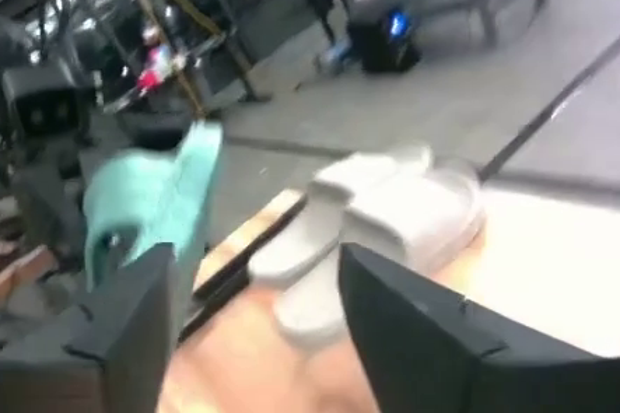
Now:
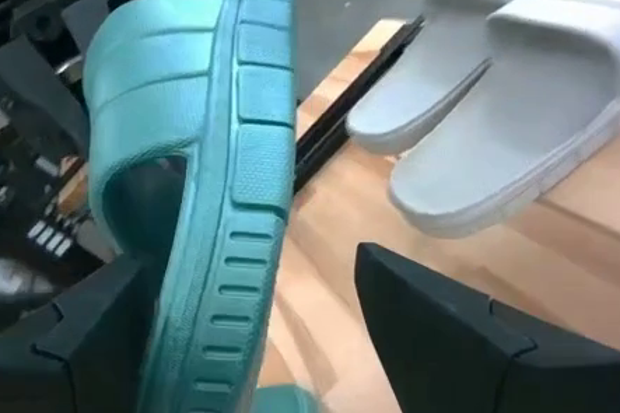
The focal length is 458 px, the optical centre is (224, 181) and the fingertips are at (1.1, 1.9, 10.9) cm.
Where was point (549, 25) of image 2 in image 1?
[373, 222]
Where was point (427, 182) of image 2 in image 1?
[298, 311]
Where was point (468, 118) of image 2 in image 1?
[326, 271]
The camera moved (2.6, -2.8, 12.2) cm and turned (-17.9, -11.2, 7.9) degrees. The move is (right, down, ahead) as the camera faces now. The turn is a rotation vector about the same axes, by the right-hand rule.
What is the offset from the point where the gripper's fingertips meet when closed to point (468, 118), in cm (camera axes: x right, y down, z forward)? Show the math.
Same point in image 1: (326, 271)
Lens distortion: small
Corrected for the turn = (326, 271) rotated by (17.9, 11.2, -7.9) degrees = (427, 105)
Shift in x = 427 − 468 = -41 px
Pixels from centre = 427 − 224 = 203 px
Depth = (focal length × move right − pixels from centre × move ahead) ÷ shift = (458 × 2.6 − 203 × 12.2) ÷ (-41) = (1190.8 − 2476.6) ÷ (-41) = -1285.8 ÷ (-41) = 31.4 cm
Right of the camera = (x − centre x) × depth ÷ focal length = (468 − 224) × 31.4 ÷ 458 = 16.7 cm
Down from the camera = (y − centre y) × depth ÷ focal length = (118 − 181) × 31.4 ÷ 458 = -4.3 cm
Offset = (right, down, depth) − fingertips = (16.7, -4.3, 31.4) − (1.1, 1.9, 10.9) = (15.6, -6.2, 20.5) cm
Between the fingers? no
